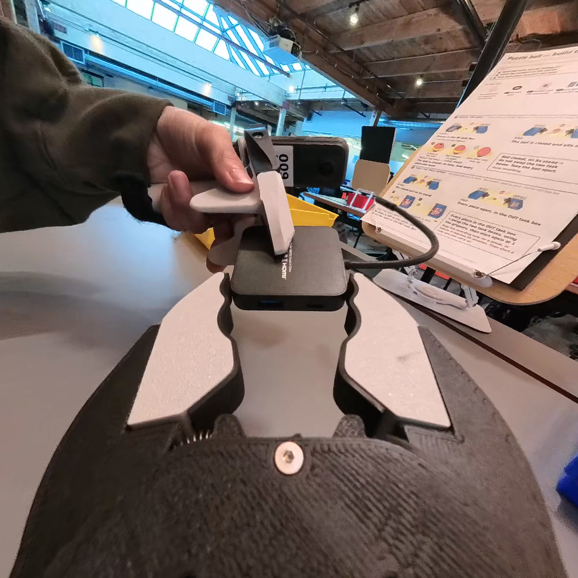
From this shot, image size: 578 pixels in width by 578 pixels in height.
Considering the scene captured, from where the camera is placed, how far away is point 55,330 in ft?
0.681

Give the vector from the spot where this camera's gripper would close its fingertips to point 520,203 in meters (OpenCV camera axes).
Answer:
(0.344, -0.119, 0.215)

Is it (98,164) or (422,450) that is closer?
(422,450)

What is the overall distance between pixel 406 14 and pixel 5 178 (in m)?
6.053

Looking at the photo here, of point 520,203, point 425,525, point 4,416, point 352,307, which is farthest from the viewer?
point 520,203

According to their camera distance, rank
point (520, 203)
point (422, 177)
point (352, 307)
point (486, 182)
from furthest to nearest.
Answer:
point (422, 177) > point (486, 182) > point (520, 203) > point (352, 307)

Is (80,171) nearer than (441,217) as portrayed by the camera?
Yes

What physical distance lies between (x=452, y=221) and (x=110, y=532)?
1.652 feet

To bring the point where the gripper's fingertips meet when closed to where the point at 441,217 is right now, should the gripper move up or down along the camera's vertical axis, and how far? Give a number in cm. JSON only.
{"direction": "up", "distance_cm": 11.7}

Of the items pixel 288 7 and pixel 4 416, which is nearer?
pixel 4 416

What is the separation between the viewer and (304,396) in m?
0.214

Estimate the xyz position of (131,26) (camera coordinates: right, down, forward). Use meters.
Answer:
(-3.017, -5.008, 4.634)

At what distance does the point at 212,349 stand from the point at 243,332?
192 mm

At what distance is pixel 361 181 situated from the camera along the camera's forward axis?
2018 mm

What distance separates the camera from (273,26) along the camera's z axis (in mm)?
4191

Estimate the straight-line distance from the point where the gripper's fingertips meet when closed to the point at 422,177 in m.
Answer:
0.476

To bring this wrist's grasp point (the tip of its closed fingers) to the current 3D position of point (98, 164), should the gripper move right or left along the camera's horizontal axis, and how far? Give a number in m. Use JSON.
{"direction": "left", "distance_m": 0.153}

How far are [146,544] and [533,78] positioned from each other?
735mm

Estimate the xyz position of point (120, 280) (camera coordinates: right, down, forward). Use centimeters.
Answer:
(-20.6, -1.0, 29.6)

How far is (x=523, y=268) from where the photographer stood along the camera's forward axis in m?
0.323

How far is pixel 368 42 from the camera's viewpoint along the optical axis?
4.372 meters

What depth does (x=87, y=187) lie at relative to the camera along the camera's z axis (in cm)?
20.4

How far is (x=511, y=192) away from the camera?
1.222ft

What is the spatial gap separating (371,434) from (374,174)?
215.9cm

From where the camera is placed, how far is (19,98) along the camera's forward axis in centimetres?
16.8

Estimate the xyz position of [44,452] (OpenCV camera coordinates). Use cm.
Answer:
(-13.6, 9.1, 13.5)

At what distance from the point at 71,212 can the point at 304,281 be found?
236 millimetres
